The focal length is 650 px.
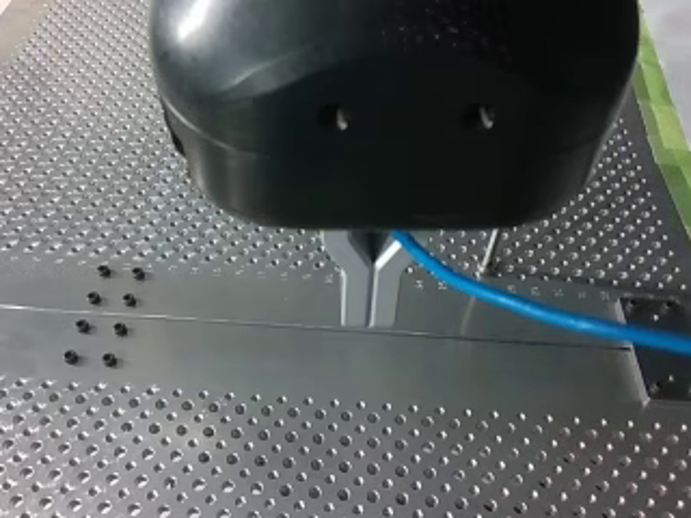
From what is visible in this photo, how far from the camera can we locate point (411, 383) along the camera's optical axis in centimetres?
51.0

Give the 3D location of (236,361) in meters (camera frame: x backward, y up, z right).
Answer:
(-0.515, -0.081, -0.086)

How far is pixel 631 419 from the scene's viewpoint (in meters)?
0.499

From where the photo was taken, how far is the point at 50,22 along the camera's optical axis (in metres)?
0.841

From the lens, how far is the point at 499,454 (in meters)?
0.474

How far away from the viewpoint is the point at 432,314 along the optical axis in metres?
0.558

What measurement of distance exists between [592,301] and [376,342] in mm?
195

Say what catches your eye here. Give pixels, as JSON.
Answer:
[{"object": "blue cable", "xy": [547, 314]}]

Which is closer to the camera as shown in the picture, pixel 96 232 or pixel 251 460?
pixel 251 460

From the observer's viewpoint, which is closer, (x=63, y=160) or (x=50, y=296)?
(x=50, y=296)

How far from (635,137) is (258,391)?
0.507m

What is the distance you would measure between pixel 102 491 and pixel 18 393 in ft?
0.358

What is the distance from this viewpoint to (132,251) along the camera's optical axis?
587 millimetres

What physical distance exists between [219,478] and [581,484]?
0.253 meters

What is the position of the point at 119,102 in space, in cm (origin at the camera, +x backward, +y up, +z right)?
(-73.7, 17.6, -25.4)

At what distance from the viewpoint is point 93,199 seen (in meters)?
0.631

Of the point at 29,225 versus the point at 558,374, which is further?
the point at 29,225

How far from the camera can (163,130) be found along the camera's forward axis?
2.328 ft
